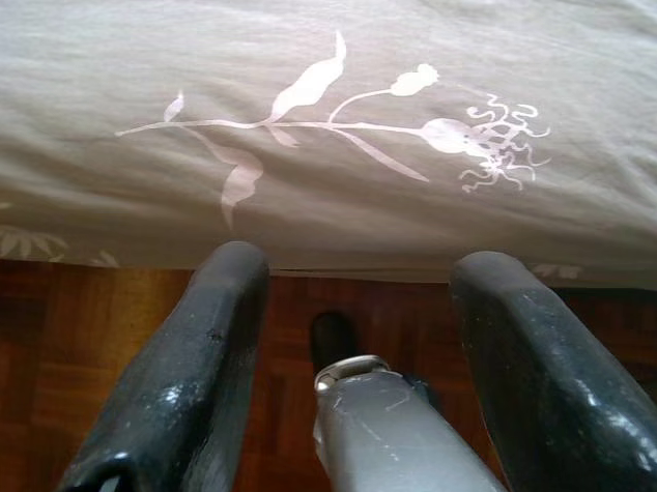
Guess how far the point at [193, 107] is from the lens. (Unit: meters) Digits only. 0.254
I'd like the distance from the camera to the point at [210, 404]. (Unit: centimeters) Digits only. 5.7
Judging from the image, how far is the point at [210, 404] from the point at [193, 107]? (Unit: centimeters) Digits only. 23.3
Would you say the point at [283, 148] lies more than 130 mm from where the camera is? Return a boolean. True
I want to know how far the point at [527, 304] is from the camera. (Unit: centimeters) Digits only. 7.2
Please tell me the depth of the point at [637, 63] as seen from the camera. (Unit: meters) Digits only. 0.244
